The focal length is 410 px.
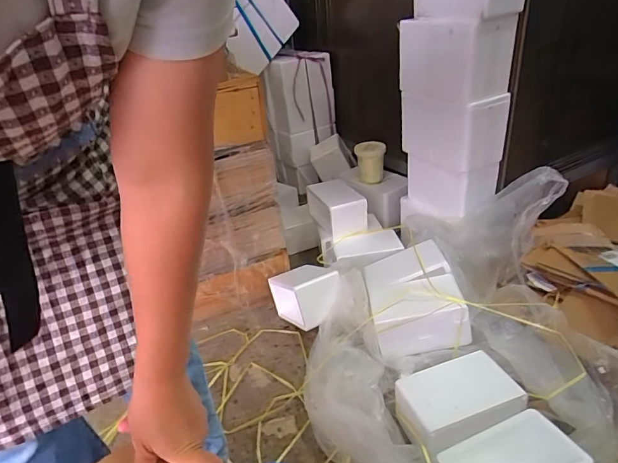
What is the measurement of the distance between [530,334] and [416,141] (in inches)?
25.47

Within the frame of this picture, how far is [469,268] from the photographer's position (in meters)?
1.11

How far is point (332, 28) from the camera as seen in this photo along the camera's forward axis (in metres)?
1.79

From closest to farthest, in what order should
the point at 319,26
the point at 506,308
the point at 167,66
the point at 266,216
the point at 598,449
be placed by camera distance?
the point at 167,66 < the point at 598,449 < the point at 506,308 < the point at 266,216 < the point at 319,26

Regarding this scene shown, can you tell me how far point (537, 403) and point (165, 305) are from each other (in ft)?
2.58

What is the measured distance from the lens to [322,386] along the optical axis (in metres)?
0.94

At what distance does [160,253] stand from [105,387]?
0.27 m

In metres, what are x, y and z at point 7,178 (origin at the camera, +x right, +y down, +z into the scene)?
(-0.280, -0.049, 0.379)

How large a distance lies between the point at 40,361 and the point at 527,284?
1.05 metres

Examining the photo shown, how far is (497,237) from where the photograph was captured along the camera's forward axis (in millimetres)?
1122

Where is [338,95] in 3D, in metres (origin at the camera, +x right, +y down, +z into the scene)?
(0.136, -0.620, 1.847)

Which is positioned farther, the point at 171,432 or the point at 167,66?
the point at 171,432

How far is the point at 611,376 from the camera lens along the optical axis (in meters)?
0.78

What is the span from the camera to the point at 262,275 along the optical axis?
123.7 cm

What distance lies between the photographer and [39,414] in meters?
0.48

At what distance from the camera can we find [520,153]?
133.2cm

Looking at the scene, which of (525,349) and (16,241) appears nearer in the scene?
(16,241)

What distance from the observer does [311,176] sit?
6.176 ft

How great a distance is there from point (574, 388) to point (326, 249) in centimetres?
81.1

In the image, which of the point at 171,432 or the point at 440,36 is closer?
the point at 171,432

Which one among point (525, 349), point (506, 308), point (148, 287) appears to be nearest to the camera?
point (148, 287)

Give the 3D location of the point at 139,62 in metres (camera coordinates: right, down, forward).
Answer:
(-0.113, -0.113, 0.273)

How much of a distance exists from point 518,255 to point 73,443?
1.07 m
